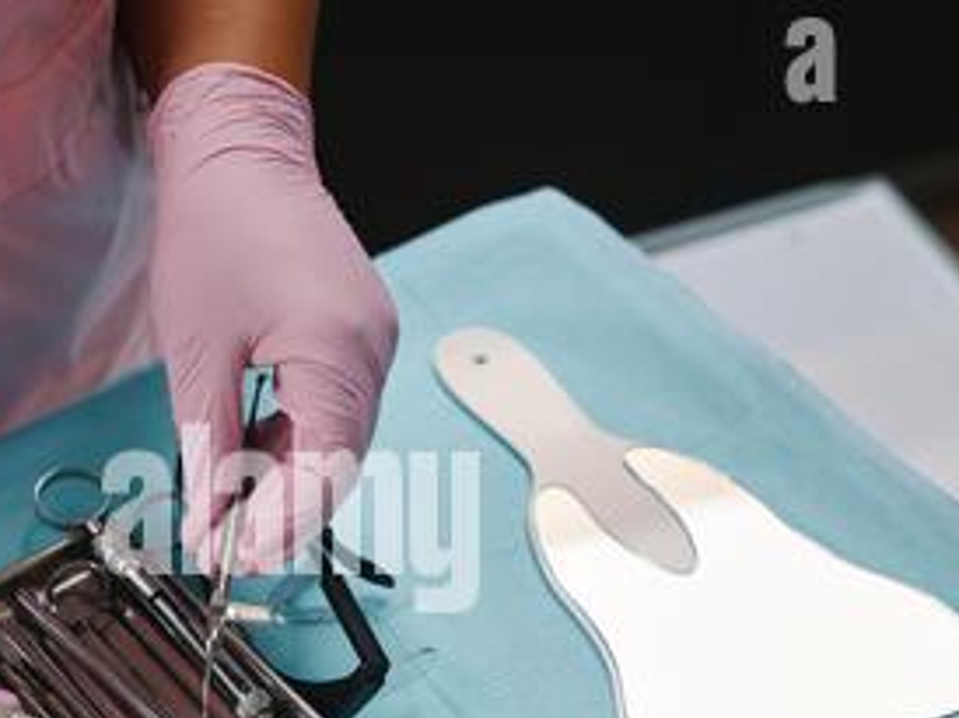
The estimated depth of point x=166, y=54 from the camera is 1.102m.
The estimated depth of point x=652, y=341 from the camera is 1.142m.
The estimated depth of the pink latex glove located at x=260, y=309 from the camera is 1.037m.
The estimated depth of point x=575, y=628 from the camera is 1.053m.
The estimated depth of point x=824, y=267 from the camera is 1.307m.
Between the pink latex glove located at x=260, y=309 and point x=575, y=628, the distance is 0.165m.
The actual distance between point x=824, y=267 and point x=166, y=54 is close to 0.362m.
